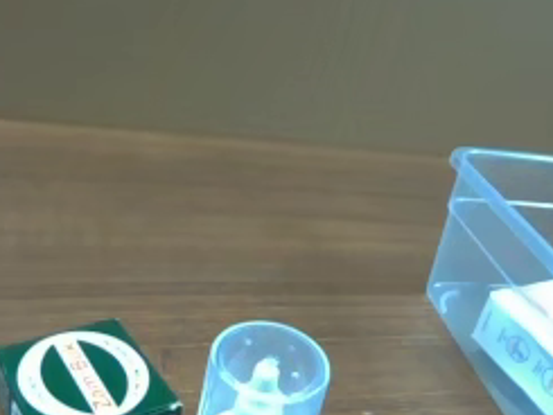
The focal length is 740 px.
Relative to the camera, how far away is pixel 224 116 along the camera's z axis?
0.633 m

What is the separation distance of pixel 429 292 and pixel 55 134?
0.318 meters

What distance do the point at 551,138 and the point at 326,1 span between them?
0.932 ft

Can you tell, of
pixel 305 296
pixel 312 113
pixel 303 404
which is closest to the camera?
pixel 303 404

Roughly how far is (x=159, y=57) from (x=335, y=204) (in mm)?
184

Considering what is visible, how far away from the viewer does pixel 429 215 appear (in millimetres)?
592

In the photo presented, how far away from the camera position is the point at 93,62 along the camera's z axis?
22.93 inches

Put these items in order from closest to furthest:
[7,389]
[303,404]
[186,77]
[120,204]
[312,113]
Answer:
[303,404], [7,389], [120,204], [186,77], [312,113]

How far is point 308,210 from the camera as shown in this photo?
55.5 centimetres

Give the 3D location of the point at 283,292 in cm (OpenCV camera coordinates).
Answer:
(0.4, 5.3, 45.4)

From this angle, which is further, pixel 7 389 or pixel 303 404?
pixel 7 389

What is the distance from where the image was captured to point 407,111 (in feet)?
2.203

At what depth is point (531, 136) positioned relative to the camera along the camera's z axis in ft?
2.356

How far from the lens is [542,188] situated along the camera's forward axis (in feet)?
1.546

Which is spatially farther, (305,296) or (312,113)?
(312,113)

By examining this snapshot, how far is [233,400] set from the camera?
173 millimetres

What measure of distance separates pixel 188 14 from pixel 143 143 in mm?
109

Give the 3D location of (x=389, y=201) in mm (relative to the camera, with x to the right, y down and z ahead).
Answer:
(92, -4, 598)

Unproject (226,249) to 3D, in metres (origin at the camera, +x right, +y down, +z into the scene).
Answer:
(-0.033, 0.028, 0.487)

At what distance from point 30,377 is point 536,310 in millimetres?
243

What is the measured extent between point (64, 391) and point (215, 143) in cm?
34.6

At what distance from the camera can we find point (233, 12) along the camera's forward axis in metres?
0.587

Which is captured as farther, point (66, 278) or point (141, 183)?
point (141, 183)
